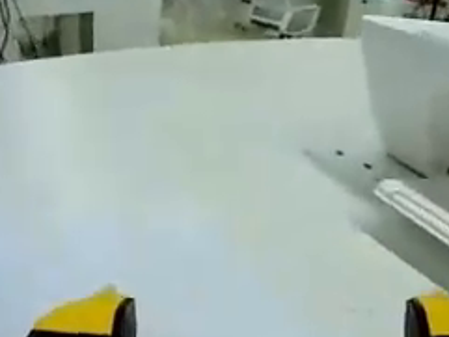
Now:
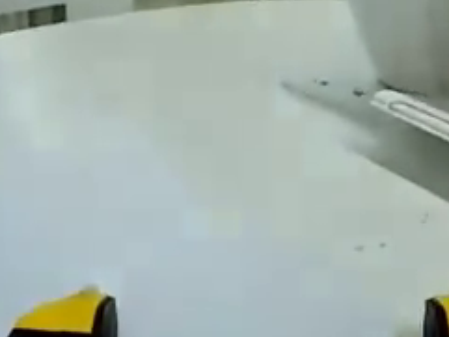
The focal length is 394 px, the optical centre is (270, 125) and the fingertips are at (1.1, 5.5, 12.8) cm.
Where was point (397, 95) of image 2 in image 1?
[398, 184]
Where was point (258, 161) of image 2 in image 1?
[277, 232]
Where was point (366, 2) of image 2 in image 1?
[378, 88]
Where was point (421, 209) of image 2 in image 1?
[409, 288]
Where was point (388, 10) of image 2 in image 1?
[398, 97]
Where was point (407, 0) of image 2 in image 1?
[413, 94]
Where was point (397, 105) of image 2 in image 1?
[397, 196]
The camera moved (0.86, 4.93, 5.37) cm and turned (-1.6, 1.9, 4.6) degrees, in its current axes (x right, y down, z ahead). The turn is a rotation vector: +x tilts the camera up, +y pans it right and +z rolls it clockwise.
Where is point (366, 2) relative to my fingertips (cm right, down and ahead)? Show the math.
Match in image 1: (378, 88)
Lens distortion: too large to triangulate
Estimated depth ≈ 30.5 cm
Right of the camera ≈ 7.9 cm
Down from the camera ≈ -10.1 cm
From the fingertips = (right, down, depth) − fingertips = (7.9, -10.1, 30.5) − (1.1, 5.5, 12.8) = (6.8, -15.6, 17.7) cm
Would closing now pinch that exact spot? no
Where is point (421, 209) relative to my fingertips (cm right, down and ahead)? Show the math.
Match in image 1: (409, 288)
Lens distortion: too large to triangulate
Estimated depth ≈ 19.0 cm
Right of the camera ≈ 7.9 cm
Down from the camera ≈ 4.4 cm
From the fingertips = (right, down, depth) − fingertips = (7.9, 4.4, 19.0) − (1.1, 5.5, 12.8) = (6.8, -1.1, 6.2) cm
Would closing now pinch that exact spot? no
